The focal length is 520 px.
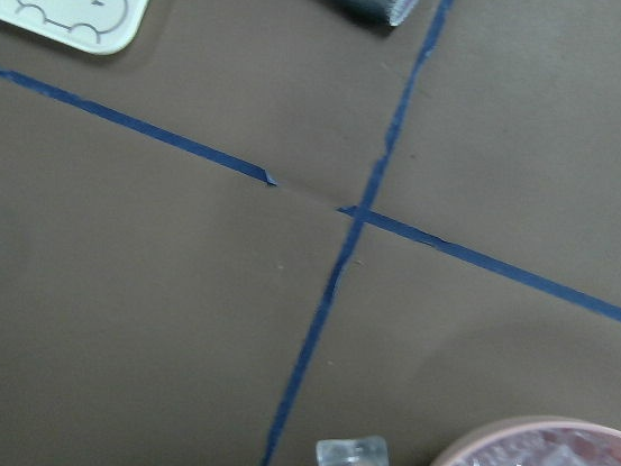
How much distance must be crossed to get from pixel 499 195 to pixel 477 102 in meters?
0.076

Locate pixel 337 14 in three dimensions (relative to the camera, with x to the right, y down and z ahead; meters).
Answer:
(0.022, -0.180, 0.426)

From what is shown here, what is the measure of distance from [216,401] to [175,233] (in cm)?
14.3

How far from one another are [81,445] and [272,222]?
25.0cm

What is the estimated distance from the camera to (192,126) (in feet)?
1.436

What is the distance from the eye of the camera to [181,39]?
17.39 inches

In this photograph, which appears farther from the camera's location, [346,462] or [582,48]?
[582,48]

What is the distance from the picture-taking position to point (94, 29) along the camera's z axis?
0.450 meters

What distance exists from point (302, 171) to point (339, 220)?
2.00 inches

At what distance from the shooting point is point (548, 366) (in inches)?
15.62

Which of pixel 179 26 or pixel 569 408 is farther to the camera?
pixel 179 26

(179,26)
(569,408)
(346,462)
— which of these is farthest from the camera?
(179,26)

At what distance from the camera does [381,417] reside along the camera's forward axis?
41.1cm

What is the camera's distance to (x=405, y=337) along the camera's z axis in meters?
0.411

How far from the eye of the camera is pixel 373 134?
419 millimetres

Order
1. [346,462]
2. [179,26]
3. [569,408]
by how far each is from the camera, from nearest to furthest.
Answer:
1. [346,462]
2. [569,408]
3. [179,26]

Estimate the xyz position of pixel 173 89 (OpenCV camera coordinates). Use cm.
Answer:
(-11.7, -12.3, 44.1)

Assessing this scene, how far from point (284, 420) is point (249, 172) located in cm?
20.4

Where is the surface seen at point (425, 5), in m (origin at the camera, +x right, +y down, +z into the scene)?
(0.092, -0.184, 0.418)

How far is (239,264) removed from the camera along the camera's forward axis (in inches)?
16.88

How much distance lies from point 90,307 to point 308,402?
7.95 inches

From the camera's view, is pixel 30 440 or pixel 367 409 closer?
pixel 367 409

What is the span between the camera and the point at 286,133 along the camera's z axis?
0.428m
